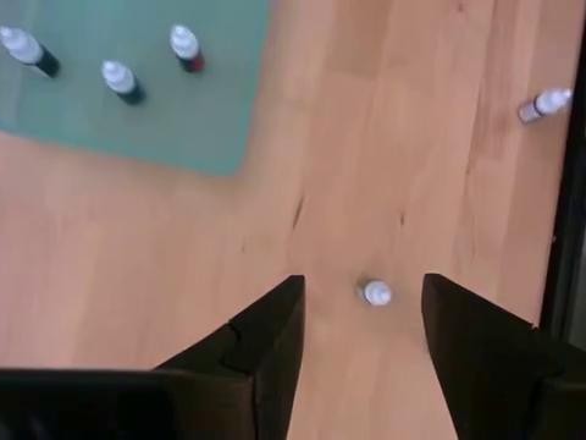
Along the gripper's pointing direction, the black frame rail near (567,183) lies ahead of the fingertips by 0.26 m.
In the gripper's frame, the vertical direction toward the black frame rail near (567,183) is down.
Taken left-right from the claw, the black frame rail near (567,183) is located 0.22 m right.
